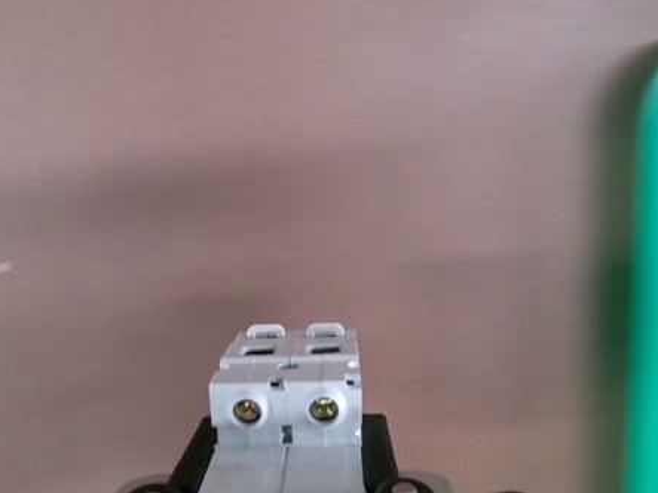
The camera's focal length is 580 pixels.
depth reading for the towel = Not in frame.
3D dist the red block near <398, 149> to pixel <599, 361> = Not in view.
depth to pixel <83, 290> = 25.5 centimeters.
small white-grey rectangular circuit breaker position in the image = <288, 434>
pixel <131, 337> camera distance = 26.0 centimeters.
